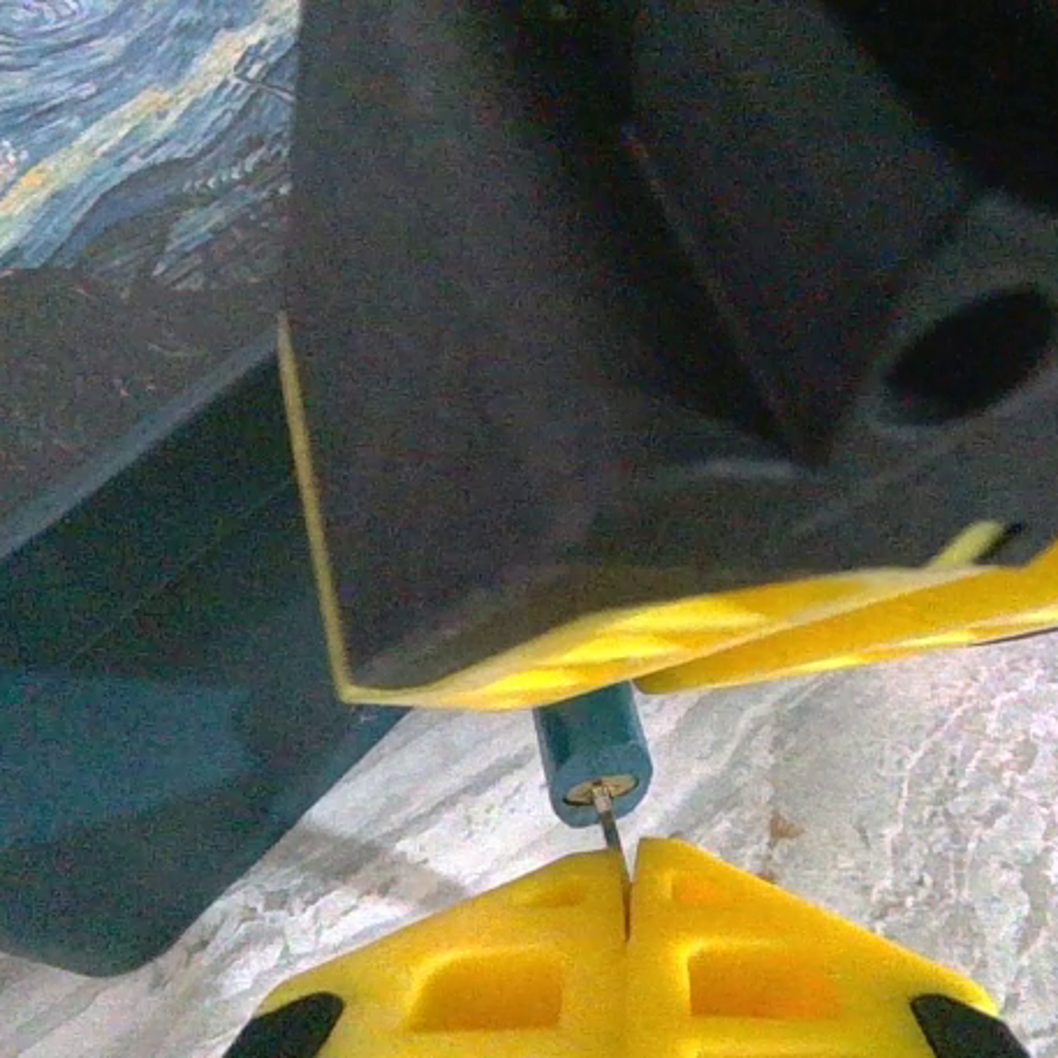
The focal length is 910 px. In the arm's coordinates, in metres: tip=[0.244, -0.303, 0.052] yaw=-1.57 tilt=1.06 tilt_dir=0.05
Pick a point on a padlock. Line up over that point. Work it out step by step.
Padlock: at (596, 751)
Where the gripper would land: (626, 898)
Offset right in the picture ≈ -0.003 m
Offset up in the picture ≈ 0.015 m
Picture right, in the arm's axes = (cos(yaw), sin(yaw)) = (cos(-1.57), sin(-1.57)) = (0.001, -1.000)
Picture up, in the arm's axes = (-sin(yaw), cos(yaw)) = (1.000, 0.001)
Move = offset right × picture right + offset up × picture up = -0.003 × (0.001, -1.000) + 0.015 × (1.000, 0.001) = (0.015, 0.003) m
Target = tip + move = (0.244, -0.303) + (0.015, 0.003) = (0.259, -0.300) m
Length of the move = √(0.015² + 0.003²) = 0.015 m
Lined up already (within 0.02 m)? 0.015 < 0.02, so yes
